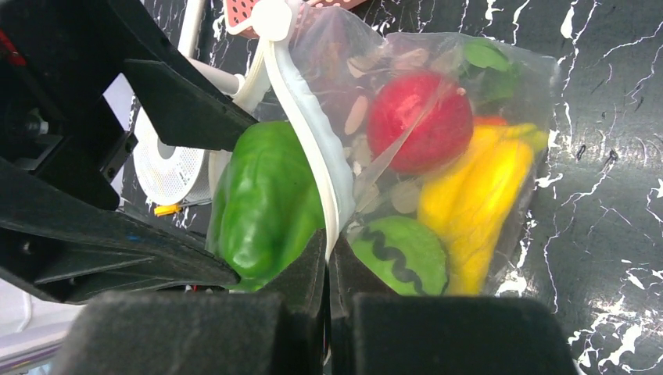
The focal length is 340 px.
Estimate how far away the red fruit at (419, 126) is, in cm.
23.7
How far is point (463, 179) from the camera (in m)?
0.248
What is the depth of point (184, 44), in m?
0.547
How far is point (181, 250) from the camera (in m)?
0.140
